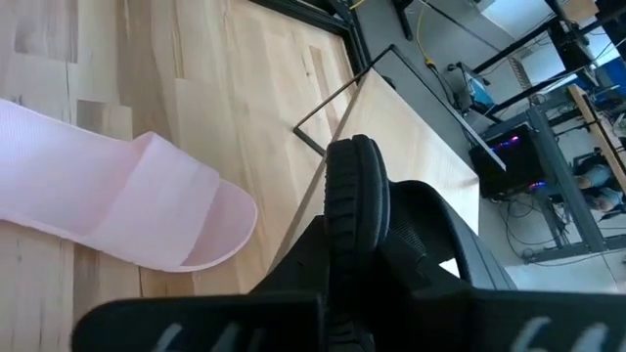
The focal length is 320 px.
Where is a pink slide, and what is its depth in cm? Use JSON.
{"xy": [124, 197], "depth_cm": 22.7}
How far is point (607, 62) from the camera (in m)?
2.766
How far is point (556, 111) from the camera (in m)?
2.727
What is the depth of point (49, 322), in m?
0.223
